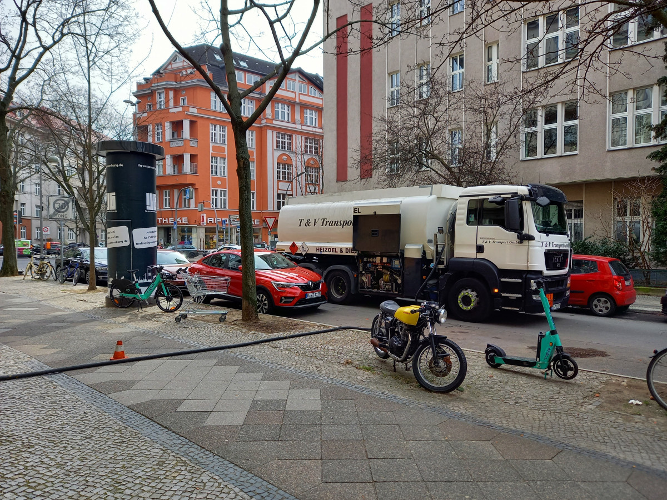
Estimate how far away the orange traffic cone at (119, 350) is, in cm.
667.6
